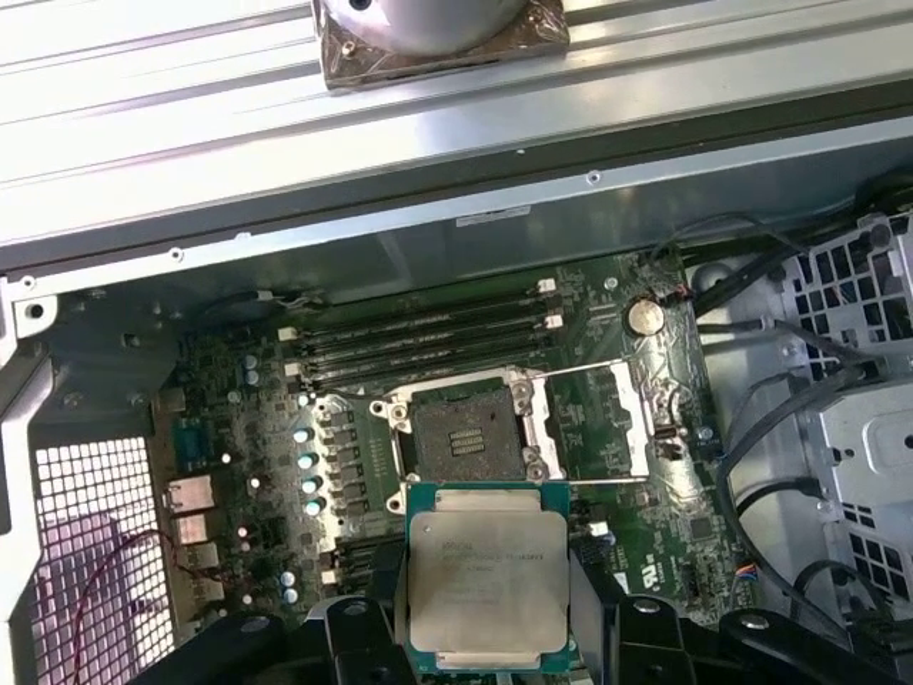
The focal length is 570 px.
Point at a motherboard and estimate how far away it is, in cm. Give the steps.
Pixel: (562, 371)
Opposite edges: (168, 502), (719, 432)
Apparent size = sqrt((719 - 168)^2 + (502 - 432)^2) = 555 px
Physical size ≈ 30.4 cm
Distance = focal length * physical size / apparent size = 570 * 30.4 / 555 = 31.2 cm
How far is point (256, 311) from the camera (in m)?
0.315
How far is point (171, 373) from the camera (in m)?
0.311
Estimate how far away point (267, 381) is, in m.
0.329
